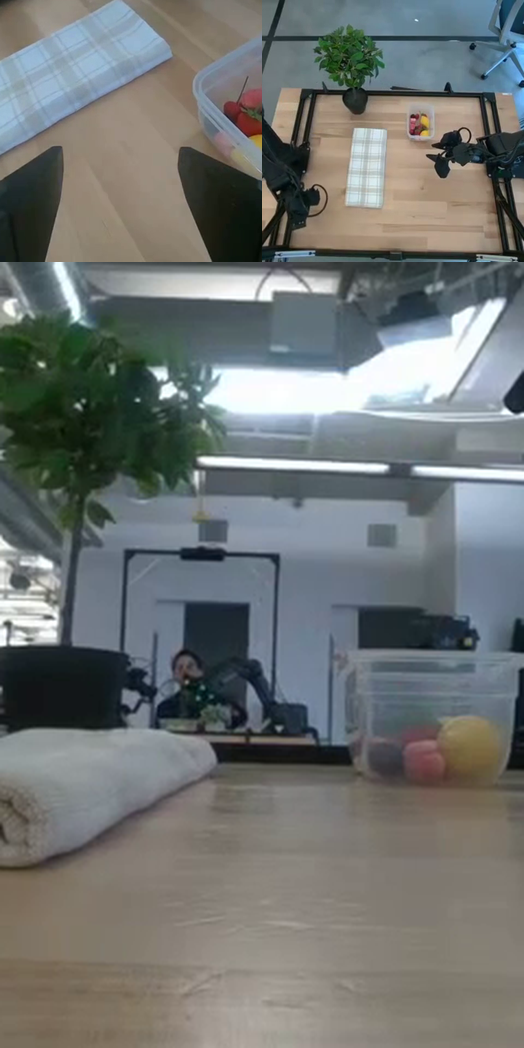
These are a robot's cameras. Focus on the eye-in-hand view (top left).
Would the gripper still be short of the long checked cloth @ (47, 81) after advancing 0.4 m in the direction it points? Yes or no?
No
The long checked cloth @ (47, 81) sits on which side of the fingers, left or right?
Left
